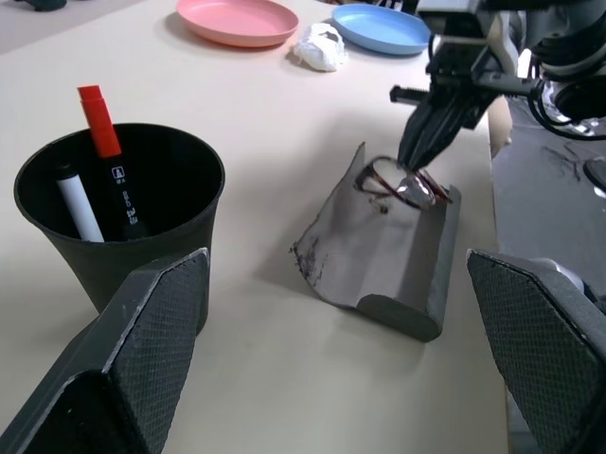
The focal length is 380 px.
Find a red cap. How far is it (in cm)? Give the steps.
Location: (93, 103)
Edges: (88, 86), (110, 156)
Size in pixels = √((110 − 88)² + (156 − 86)²) = 73 px
True size ≈ 3.2 cm
Depth = focal length × true size / size in pixels = 380 × 3.2 / 73 = 16.7 cm
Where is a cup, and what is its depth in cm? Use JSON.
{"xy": [152, 155], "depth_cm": 19.9}
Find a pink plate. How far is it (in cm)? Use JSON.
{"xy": [234, 23], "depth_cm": 60.4}
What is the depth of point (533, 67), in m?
0.370
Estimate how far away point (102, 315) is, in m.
0.066
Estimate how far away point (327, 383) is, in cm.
22.3
